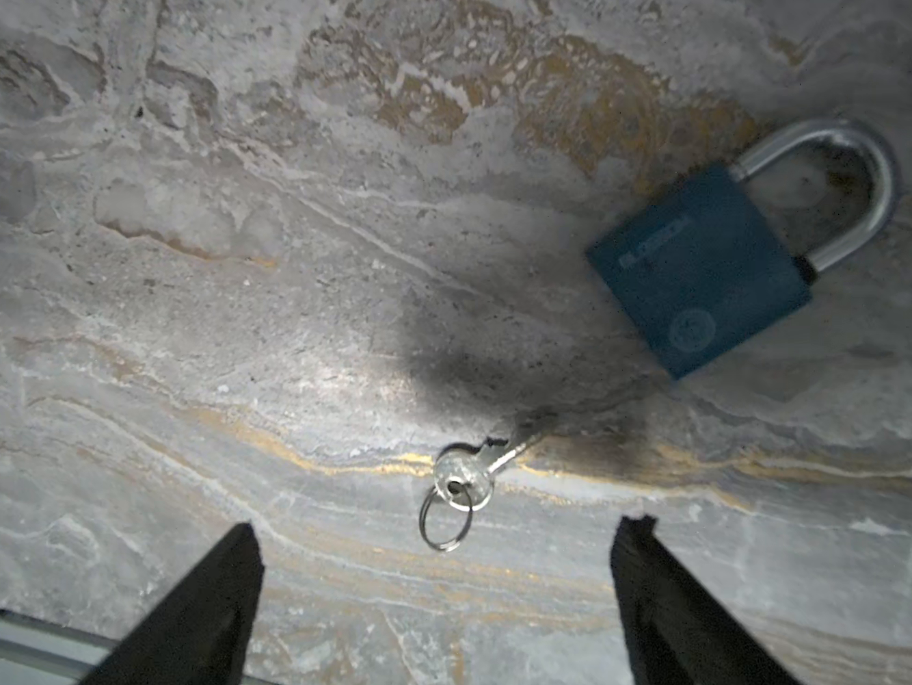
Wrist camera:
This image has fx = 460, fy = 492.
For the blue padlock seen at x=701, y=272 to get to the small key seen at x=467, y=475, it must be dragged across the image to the left.
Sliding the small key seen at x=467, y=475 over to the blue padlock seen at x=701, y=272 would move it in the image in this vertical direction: up.
